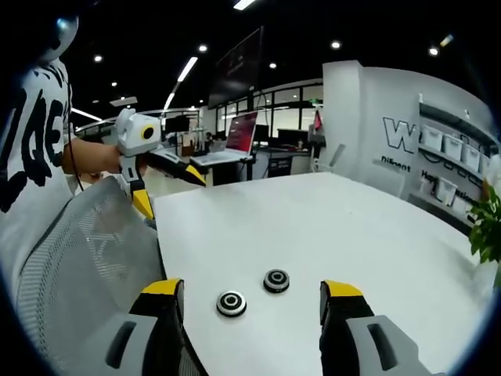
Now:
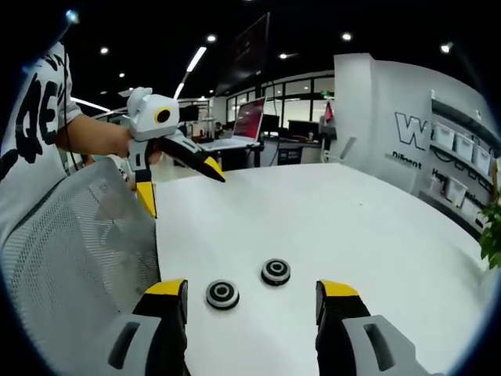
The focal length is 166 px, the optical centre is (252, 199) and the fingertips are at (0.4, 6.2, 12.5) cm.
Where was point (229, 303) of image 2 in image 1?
[238, 311]
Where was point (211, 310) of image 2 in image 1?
[221, 318]
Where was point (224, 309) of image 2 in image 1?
[233, 316]
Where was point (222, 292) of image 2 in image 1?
[231, 301]
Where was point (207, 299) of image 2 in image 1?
[218, 308]
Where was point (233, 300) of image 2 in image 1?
[241, 308]
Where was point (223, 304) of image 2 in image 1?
[232, 312]
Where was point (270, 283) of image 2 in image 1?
[271, 291]
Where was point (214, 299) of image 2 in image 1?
[224, 308]
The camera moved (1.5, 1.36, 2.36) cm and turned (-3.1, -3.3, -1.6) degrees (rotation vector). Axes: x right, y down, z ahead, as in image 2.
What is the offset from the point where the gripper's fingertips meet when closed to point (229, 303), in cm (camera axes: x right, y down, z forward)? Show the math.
Match in image 1: (238, 311)
Lens distortion: large, but it has little effect on this depth
With the camera's turn undone = (238, 311) rotated by (3.1, 3.3, 1.6) degrees = (245, 298)
Shift in x = 245 - 229 = 16 px
Pixels from centre = 245 - 252 = -7 px
Depth = (focal length × move right - pixels from centre × move ahead) / shift = (166 × 1.5 - (-7) × 2.36) / 16 = (249 - (-16.52)) / 16 = 265.52 / 16 = 16.6 cm
Right of the camera ≈ -2.6 cm
Down from the camera ≈ 12.3 cm
From the fingertips = (right, down, depth) - fingertips = (-2.6, 12.3, 16.6) - (0.4, 6.2, 12.5) = (-3.0, 6.1, 4.1) cm
Between the fingers? no
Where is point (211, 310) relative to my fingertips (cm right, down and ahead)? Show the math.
Match in image 1: (221, 318)
Lens distortion: large, but it has little effect on this depth
With the camera's turn undone = (221, 318) rotated by (3.1, 3.3, 1.6) degrees = (229, 303)
Shift in x = 229 - 211 = 18 px
Pixels from centre = 229 - 252 = -23 px
Depth = (focal length × move right - pixels from centre × move ahead) / shift = (166 × 1.5 - (-23) × 2.36) / 18 = (249 - (-54.28)) / 18 = 303.28 / 18 = 16.8 cm
Right of the camera ≈ -5.0 cm
Down from the camera ≈ 13.8 cm
From the fingertips = (right, down, depth) - fingertips = (-5.0, 13.8, 16.8) - (0.4, 6.2, 12.5) = (-5.4, 7.6, 4.3) cm
Between the fingers? no
